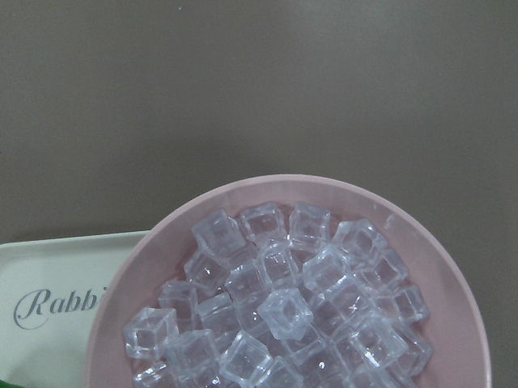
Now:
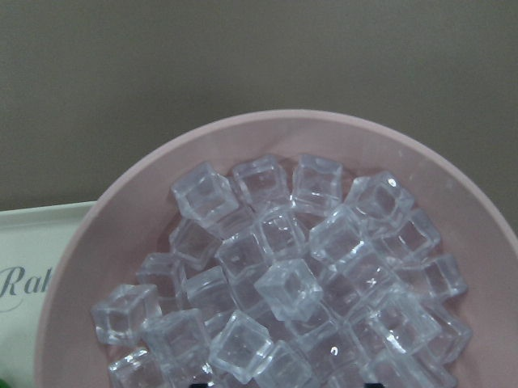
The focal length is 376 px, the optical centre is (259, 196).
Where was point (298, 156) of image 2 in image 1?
[294, 203]
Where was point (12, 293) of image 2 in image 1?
[38, 312]
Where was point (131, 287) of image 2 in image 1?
[153, 310]
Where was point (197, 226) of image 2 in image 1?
[210, 260]
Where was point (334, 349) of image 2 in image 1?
[321, 364]
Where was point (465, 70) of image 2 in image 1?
[433, 126]
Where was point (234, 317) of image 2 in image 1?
[239, 336]
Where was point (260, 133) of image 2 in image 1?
[265, 189]
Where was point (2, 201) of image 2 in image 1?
[32, 231]
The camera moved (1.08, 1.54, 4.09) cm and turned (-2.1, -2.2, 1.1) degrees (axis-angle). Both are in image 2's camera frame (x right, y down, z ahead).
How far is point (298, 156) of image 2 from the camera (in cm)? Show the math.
In image 1: (294, 203)
Lens distortion: small
Without the rotation = (294, 203) rotated by (2.1, 2.2, -1.1) degrees = (309, 188)
Parallax in y = 188 - 156 = 32 px
Pixels from centre = 188 - 196 = -8 px
Depth = (focal length * move down - pixels from centre * move ahead) / parallax = (376 * 1.54 - (-8) * 4.09) / 32 = (579.04 - (-32.72)) / 32 = 611.76 / 32 = 19.1 cm
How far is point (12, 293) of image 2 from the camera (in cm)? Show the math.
In image 1: (38, 312)
Lens distortion: small
Without the rotation = (38, 312) rotated by (2.1, 2.2, -1.1) degrees = (61, 299)
Parallax in x = 61 - 12 = 49 px
Pixels from centre = 61 - 259 = -198 px
Depth = (focal length * move right - pixels from centre * move ahead) / parallax = (376 * 1.08 - (-198) * 4.09) / 49 = (406.08 - (-809.82)) / 49 = 1215.9 / 49 = 24.8 cm
